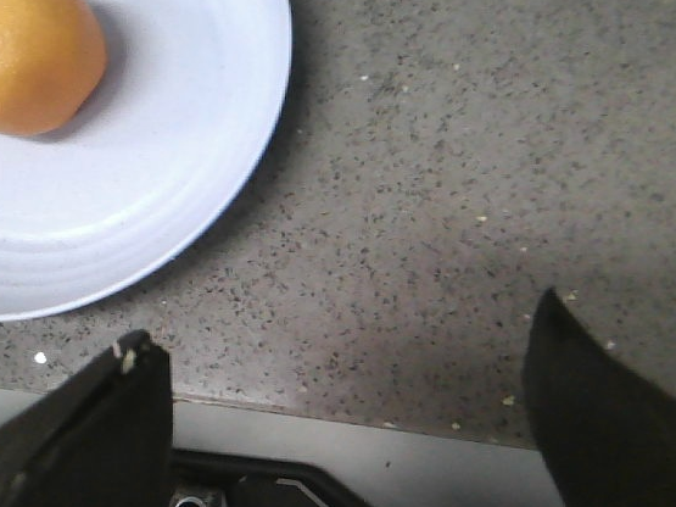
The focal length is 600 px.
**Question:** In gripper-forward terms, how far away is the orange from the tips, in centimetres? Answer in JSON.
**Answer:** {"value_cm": 13.4}

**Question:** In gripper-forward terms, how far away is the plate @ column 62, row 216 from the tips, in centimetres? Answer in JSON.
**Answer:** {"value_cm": 14.7}

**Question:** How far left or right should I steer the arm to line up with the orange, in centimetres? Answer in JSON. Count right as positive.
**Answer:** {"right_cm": -11.8}

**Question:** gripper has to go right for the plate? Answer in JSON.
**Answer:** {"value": false}

